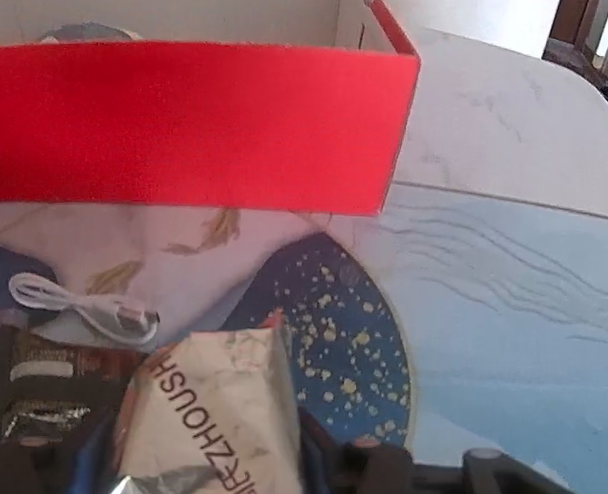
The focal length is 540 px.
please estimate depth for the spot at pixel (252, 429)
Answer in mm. around 109 millimetres
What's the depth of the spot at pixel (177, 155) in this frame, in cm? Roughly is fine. around 29 centimetres
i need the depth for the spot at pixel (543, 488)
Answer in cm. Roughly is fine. around 8 centimetres
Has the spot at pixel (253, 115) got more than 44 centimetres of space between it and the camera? no
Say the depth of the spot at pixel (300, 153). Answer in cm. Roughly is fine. around 29 centimetres
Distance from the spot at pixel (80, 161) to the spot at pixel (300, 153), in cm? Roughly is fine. around 12 centimetres
